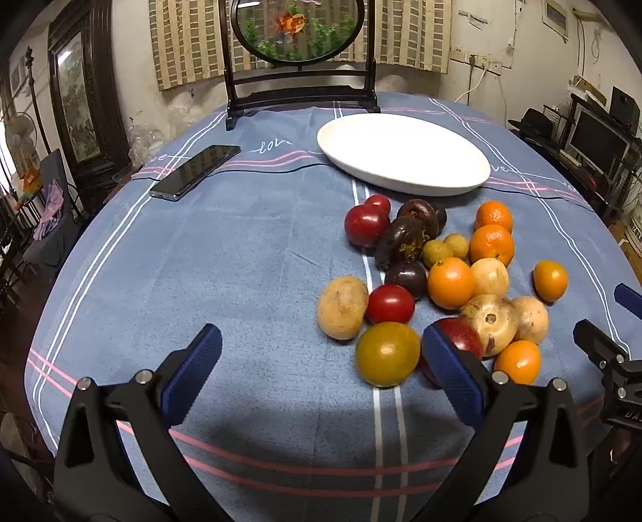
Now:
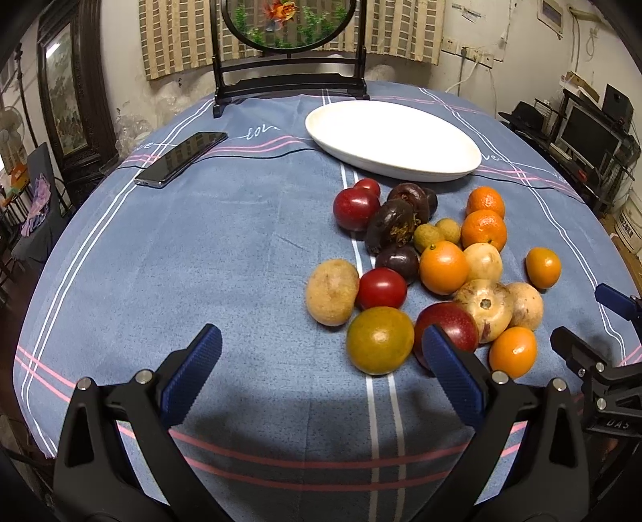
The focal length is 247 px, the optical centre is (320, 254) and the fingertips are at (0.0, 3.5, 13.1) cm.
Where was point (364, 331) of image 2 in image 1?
[372, 345]
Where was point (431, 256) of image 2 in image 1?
[439, 272]
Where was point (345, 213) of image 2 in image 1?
[356, 230]
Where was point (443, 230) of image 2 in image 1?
[451, 246]
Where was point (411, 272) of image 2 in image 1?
[419, 287]
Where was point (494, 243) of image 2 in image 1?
[501, 257]
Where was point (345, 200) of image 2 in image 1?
[356, 217]
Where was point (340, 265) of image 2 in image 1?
[351, 282]
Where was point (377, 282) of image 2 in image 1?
[386, 298]
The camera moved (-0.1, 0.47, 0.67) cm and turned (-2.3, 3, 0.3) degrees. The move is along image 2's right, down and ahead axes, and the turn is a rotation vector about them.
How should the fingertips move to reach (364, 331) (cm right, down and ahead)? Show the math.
Same point in image 1: (372, 345)
Lens distortion: small
Without the rotation = (372, 345) rotated by (2.3, -3, -0.3) degrees = (358, 333)
Shift in x = 358 - 364 = -6 px, too small to triangulate
Estimated depth ~ 12.2 cm
Right of the camera ~ 2.2 cm
Down from the camera ~ 4.0 cm
Offset = (right, down, depth) - fingertips = (2.2, 4.0, 12.2) - (0.0, 3.5, 13.1) = (2.2, 0.5, -0.9) cm
Between the fingers? maybe
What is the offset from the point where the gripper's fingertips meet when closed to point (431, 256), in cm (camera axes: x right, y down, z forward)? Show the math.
Same point in image 1: (439, 272)
Lens distortion: small
Without the rotation = (439, 272) rotated by (2.3, -3, -0.3) degrees = (423, 261)
Shift in x = 423 - 431 = -8 px, too small to triangulate
Estimated depth ~ 15.6 cm
Right of the camera ~ 7.5 cm
Down from the camera ~ 0.2 cm
Offset = (right, down, depth) - fingertips = (7.5, 0.2, 15.6) - (0.0, 3.5, 13.1) = (7.5, -3.3, 2.5) cm
Between the fingers? no
